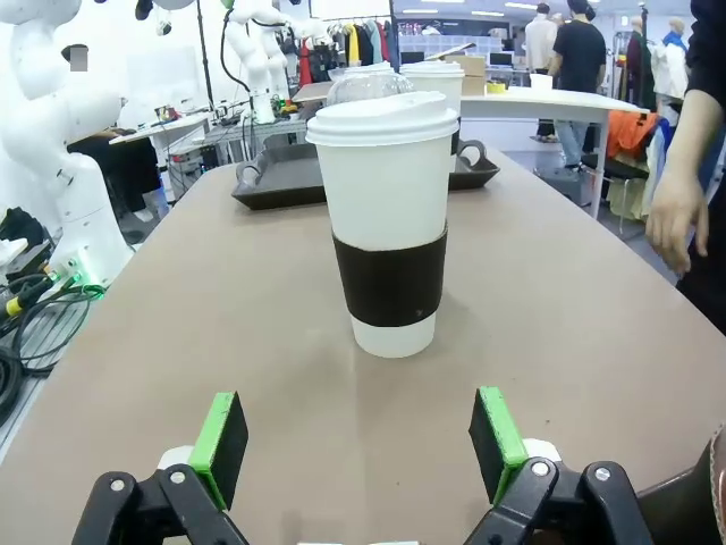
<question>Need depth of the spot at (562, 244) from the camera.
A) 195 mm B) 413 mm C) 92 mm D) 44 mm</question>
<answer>B</answer>
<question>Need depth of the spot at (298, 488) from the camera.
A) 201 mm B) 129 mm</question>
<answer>A</answer>
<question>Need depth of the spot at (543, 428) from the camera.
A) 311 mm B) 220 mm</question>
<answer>B</answer>
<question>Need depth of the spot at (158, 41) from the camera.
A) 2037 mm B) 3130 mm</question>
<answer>A</answer>
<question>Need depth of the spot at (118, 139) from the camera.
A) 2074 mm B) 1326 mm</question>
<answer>A</answer>
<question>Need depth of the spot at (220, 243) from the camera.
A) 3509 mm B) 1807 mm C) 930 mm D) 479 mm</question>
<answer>D</answer>
